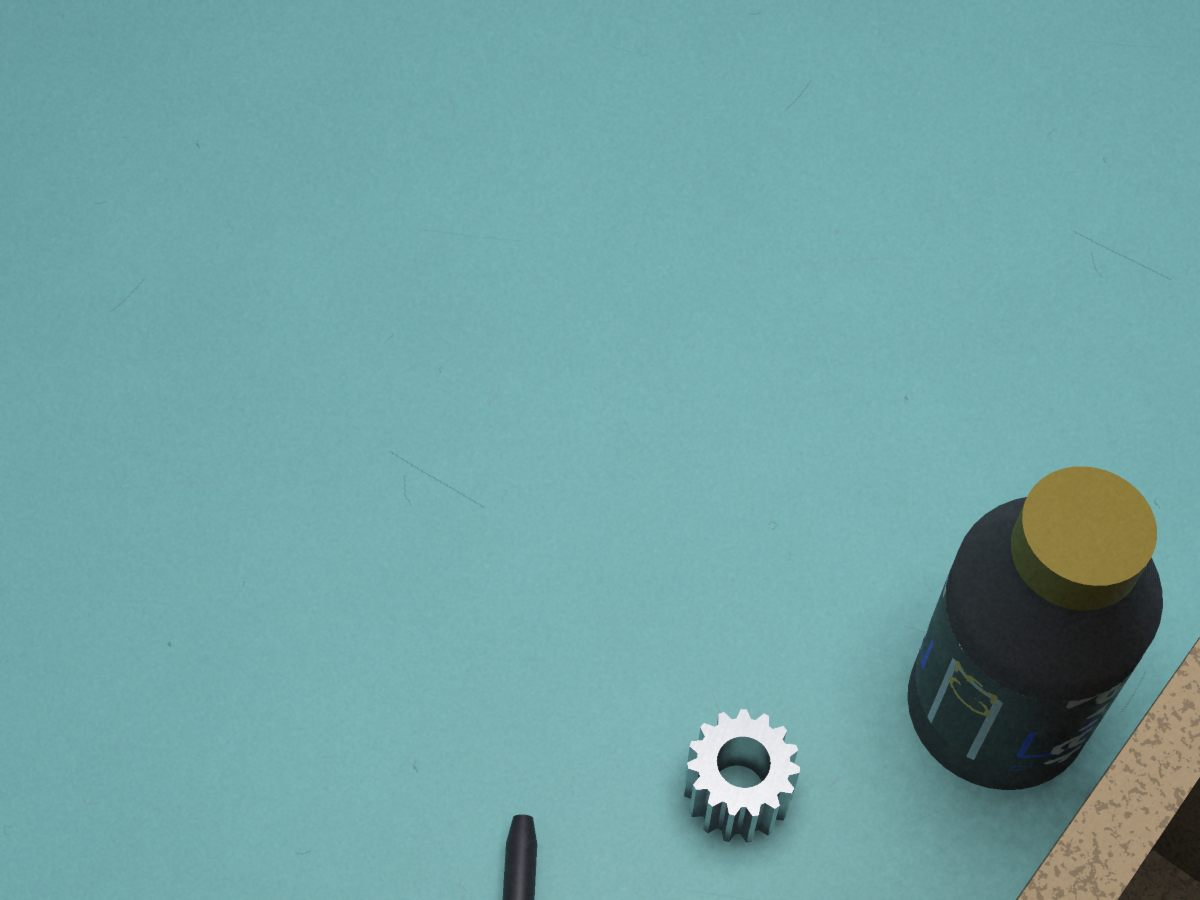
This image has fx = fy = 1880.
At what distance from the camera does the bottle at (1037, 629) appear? Its depth is about 16.9 inches.
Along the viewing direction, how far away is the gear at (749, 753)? 19.4 inches.
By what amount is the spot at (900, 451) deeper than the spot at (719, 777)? Roughly 2.8 inches.
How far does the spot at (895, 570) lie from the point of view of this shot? About 20.9 inches.
